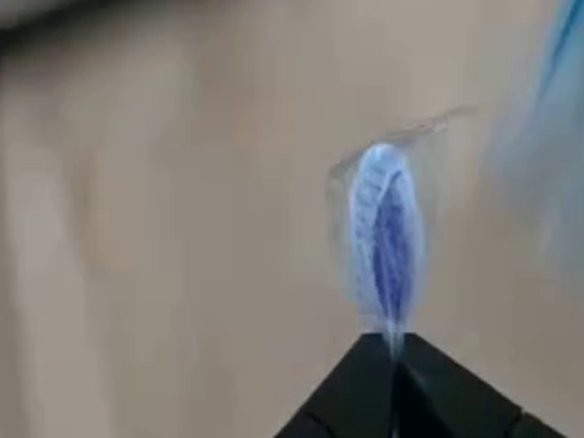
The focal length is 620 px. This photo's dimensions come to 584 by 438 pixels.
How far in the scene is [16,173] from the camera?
37.9 cm

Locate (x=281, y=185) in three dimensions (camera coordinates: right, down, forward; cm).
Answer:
(-0.5, -1.7, 31.6)

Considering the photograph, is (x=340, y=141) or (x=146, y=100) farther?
(x=146, y=100)

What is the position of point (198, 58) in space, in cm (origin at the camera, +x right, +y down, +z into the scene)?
(-5.7, -9.9, 39.6)

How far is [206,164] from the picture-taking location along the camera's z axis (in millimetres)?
339

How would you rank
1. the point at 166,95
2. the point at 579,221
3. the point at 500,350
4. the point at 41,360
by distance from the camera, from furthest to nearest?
the point at 166,95 > the point at 41,360 > the point at 579,221 > the point at 500,350

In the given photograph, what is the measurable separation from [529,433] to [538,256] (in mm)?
203

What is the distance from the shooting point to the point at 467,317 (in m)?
0.246

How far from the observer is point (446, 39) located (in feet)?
1.132

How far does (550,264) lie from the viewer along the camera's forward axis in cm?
25.0

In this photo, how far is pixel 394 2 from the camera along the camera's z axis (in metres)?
0.376

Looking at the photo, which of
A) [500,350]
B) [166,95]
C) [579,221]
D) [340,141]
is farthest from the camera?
[166,95]

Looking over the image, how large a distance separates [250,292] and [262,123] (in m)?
0.107

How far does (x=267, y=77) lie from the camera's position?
36.7cm

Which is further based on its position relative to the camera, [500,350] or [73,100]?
[73,100]

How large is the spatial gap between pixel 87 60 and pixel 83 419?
25.4 cm

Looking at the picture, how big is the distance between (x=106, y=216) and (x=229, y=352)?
11.6 cm

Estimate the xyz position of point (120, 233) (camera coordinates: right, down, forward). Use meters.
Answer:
(-0.088, 0.008, 0.327)

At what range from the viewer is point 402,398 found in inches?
3.39

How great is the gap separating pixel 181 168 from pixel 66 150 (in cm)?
8.3

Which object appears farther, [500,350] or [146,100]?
[146,100]

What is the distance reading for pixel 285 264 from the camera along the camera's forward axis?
287 mm
